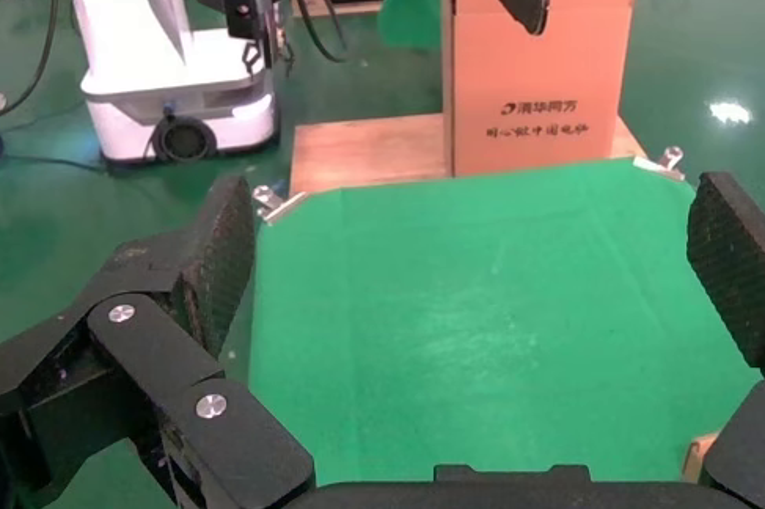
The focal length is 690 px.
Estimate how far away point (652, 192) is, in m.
0.96
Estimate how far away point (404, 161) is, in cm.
224.8
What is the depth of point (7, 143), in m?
2.55
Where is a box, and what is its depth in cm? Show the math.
Location: (531, 87)
Endpoints: (444, 43), (628, 40)
Apparent span = sqrt((628 - 444)^2 + (43 - 40)^2) = 184 px
True span ≈ 42.3 cm
Depth = focal length * true span / apparent span = 690 * 42.3 / 184 = 158.6 cm
